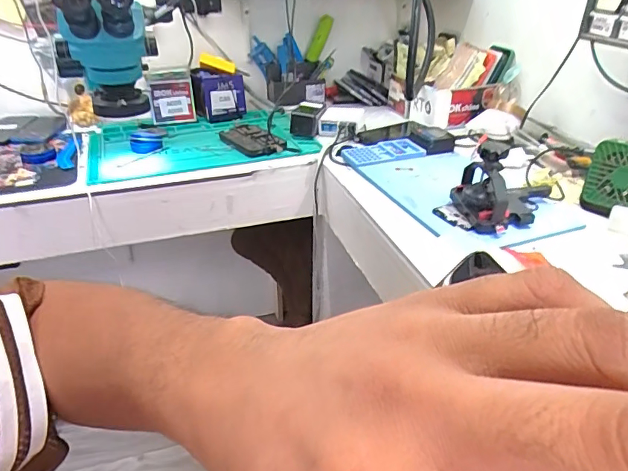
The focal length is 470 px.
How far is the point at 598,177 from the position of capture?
70.3cm

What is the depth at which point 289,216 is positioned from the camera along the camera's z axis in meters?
0.944

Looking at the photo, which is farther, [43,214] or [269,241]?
[269,241]

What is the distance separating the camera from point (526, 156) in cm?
86.2

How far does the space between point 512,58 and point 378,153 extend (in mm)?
387

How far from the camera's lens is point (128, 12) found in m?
0.556

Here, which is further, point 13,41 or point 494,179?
point 13,41

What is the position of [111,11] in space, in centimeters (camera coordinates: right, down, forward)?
(-24.8, -27.3, 57.6)

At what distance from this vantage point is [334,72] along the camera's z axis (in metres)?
1.256

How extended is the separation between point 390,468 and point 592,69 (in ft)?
2.977

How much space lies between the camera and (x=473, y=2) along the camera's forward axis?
1.148m

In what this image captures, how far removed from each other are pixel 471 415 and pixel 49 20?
758mm

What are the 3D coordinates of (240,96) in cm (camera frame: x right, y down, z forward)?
(-16.0, -30.0, 101.7)

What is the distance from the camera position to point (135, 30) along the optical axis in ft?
1.922

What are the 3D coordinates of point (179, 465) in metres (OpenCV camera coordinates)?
(-0.339, 0.578, 1.182)

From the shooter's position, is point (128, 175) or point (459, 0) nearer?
point (128, 175)

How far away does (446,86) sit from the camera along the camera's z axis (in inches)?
40.08

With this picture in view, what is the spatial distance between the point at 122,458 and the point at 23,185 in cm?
78.5

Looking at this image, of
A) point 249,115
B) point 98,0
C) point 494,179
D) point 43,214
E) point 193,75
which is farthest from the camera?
point 249,115

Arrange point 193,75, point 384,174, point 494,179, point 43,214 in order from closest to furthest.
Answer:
point 494,179 → point 43,214 → point 384,174 → point 193,75

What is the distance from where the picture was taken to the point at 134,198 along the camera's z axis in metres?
0.796

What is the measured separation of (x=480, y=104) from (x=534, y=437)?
106.4 centimetres

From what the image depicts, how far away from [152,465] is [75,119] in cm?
85.1
